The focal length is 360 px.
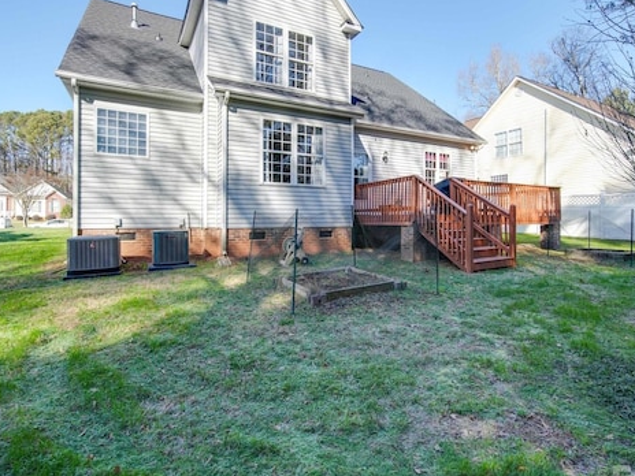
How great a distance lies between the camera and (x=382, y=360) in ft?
12.2

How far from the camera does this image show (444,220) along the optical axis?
827 cm

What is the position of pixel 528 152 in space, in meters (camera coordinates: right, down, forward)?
(11.01, -4.52, 18.61)

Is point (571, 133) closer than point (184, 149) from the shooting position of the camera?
No

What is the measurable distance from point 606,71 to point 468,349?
2.88 metres

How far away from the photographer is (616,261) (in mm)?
9079

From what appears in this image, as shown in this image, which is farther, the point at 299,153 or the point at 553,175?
the point at 553,175

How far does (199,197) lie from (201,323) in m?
5.84

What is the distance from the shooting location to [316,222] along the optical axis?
10.6 m

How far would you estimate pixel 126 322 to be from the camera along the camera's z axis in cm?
488

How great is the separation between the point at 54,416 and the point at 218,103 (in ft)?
26.9

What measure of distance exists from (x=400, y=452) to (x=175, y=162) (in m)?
9.11

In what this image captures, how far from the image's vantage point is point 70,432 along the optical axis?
261 cm

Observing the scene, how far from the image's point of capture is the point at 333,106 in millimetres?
10179

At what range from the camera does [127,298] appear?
19.4ft

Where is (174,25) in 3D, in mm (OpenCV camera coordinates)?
(-5215, -7798, 12711)

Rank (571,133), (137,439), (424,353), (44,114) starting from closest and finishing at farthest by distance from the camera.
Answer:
(137,439) → (424,353) → (571,133) → (44,114)

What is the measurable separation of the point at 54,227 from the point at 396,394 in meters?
34.8

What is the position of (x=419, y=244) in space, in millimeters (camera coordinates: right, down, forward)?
(2562, 119, 9112)

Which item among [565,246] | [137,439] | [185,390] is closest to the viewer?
[137,439]

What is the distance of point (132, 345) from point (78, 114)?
22.8ft

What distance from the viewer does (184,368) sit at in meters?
3.61

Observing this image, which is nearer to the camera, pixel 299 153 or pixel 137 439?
pixel 137 439
